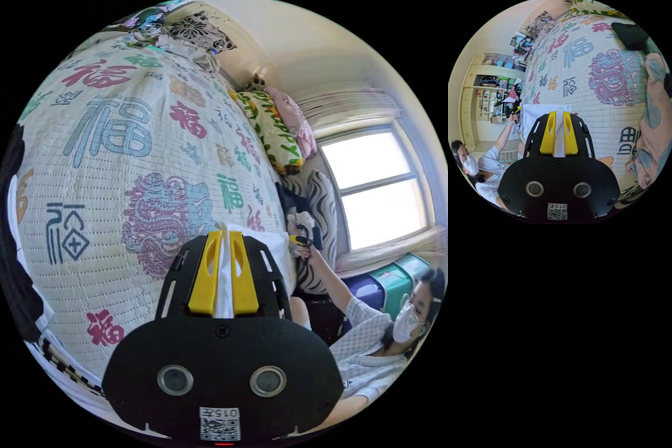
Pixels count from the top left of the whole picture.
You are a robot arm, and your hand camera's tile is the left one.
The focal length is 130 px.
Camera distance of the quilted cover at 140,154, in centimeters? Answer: Around 16.0 cm.
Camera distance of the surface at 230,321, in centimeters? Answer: Looks like 4.9 cm.
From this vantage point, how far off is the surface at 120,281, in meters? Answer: Its depth is about 0.116 m.
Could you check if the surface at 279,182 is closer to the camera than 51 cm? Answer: no
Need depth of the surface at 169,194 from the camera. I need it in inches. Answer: Close to 7.7 in.
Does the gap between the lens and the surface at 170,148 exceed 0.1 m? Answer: yes
